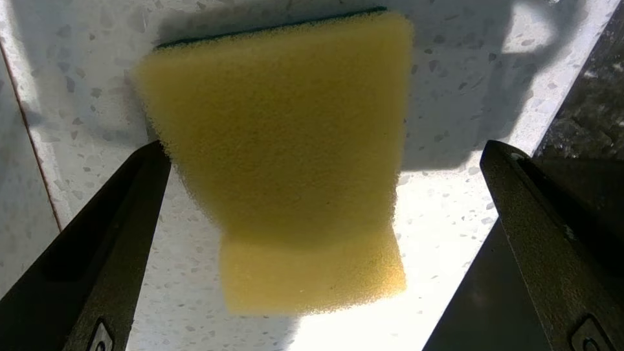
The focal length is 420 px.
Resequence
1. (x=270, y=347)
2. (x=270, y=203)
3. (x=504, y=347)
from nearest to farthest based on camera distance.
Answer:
(x=270, y=203)
(x=270, y=347)
(x=504, y=347)

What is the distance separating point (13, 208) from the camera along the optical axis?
105mm

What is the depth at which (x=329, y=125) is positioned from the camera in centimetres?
9.5

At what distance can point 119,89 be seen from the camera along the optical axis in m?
0.104

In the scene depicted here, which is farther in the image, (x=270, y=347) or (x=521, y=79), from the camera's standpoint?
(x=270, y=347)

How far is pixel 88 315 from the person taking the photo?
0.067 m

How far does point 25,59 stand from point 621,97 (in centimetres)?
44.5

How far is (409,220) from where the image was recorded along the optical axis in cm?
14.5

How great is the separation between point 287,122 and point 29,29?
6.2 centimetres

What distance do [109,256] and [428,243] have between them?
0.362 feet

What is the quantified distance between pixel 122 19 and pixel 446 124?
88 millimetres

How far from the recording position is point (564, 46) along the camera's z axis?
10.9 centimetres

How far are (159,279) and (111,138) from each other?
0.205 feet

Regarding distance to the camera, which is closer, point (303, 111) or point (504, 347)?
point (303, 111)

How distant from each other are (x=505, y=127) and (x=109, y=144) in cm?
11.2

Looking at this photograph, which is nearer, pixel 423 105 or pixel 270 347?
pixel 423 105

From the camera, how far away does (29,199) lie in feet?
0.367

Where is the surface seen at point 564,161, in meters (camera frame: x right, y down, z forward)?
(0.238, -0.013, 0.405)

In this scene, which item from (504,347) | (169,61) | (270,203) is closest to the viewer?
(169,61)

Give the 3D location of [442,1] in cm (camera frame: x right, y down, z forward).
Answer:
(3.0, -4.0, 9.8)

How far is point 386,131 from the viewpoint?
10.0 centimetres

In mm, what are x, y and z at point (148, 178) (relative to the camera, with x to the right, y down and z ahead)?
(-40, 1, 102)

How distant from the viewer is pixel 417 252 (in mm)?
156
